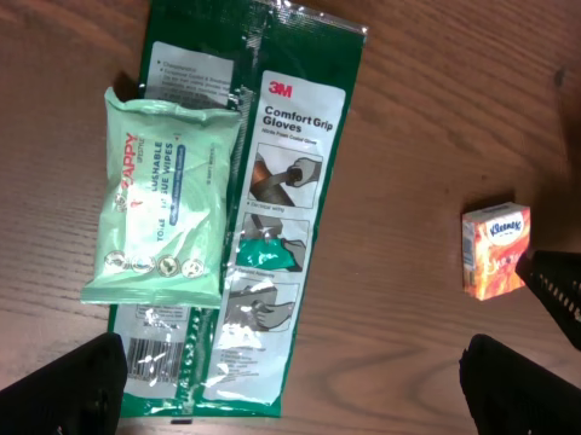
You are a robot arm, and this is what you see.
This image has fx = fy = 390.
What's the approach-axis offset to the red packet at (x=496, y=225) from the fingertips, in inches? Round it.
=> Around 9 inches.
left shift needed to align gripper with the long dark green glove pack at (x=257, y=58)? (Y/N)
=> Y.
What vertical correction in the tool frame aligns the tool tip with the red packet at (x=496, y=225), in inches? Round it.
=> It's 3 inches down.
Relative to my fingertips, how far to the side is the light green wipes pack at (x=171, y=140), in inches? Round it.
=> Left 3 inches.
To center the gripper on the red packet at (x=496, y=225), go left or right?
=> Right.
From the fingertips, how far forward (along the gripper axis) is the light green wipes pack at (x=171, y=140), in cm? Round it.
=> Around 15 centimeters.
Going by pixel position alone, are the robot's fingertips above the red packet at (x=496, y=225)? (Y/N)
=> N.
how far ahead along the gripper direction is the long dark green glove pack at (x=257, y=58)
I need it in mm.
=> Around 199 millimeters.
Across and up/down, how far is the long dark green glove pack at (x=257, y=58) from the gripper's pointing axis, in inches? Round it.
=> Left 1 inch, up 2 inches.
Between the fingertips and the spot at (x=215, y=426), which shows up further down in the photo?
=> In the photo, the spot at (x=215, y=426) appears further down.
